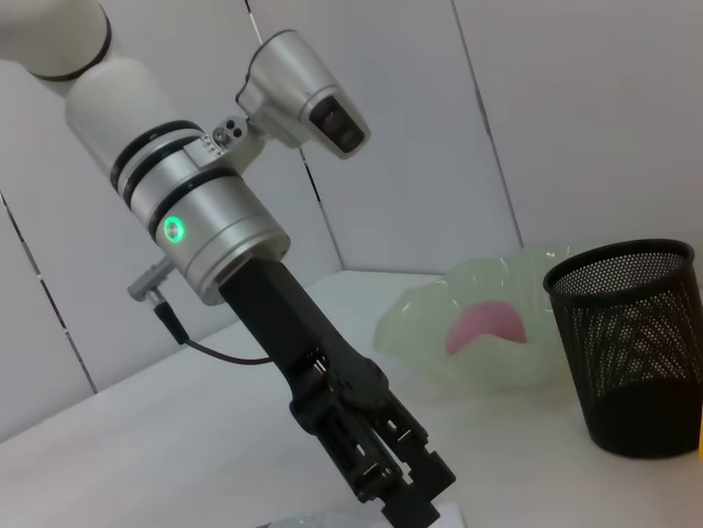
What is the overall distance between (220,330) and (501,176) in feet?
1.624

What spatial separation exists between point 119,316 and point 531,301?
56.8 cm

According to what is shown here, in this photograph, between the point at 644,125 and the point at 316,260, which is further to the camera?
the point at 316,260

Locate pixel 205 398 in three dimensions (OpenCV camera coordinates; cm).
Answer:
(-16.9, 14.7, 73.8)

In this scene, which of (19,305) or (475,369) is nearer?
(475,369)

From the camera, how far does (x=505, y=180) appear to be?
70.2 cm

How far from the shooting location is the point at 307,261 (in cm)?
104.4

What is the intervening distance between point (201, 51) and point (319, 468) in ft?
2.098

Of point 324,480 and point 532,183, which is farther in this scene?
point 532,183

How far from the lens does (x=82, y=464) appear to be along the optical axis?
26.60 inches

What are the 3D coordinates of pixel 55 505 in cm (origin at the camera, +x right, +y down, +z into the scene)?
(-27.3, 21.6, 60.5)

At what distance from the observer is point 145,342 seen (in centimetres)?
93.5

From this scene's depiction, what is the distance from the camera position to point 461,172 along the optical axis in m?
0.750

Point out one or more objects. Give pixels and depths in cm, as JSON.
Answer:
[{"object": "pink peach", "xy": [489, 326], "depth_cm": 55.2}]

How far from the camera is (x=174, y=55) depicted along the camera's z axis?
0.906 meters

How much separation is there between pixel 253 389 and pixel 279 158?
40.8 cm

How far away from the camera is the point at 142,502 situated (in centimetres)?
55.6

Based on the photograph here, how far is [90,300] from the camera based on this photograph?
89.0cm
